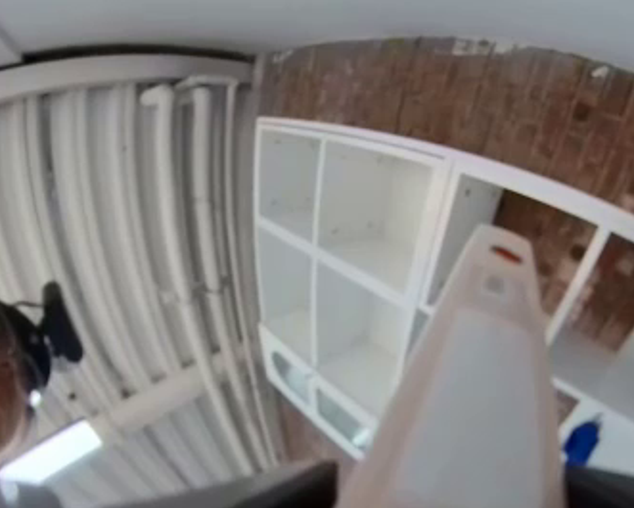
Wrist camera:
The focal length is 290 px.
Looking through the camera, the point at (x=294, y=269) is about 112.9 cm away.
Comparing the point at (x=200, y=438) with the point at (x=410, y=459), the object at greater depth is the point at (x=200, y=438).
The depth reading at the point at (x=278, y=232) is 89.1 cm.
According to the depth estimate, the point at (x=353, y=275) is 66.1 cm from the camera.
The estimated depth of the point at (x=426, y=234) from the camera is 48.2 cm.
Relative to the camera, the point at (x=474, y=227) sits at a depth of 52.1 cm.
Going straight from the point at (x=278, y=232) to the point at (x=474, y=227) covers 55.1 cm.
